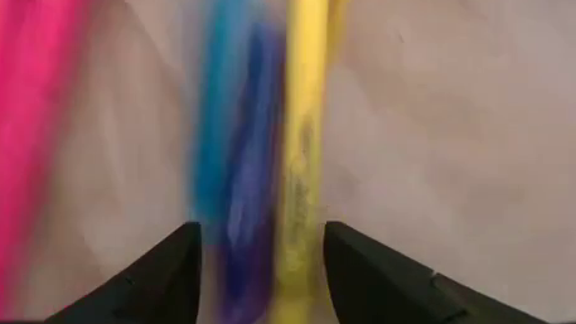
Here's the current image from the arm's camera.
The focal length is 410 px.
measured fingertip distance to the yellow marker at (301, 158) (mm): 25
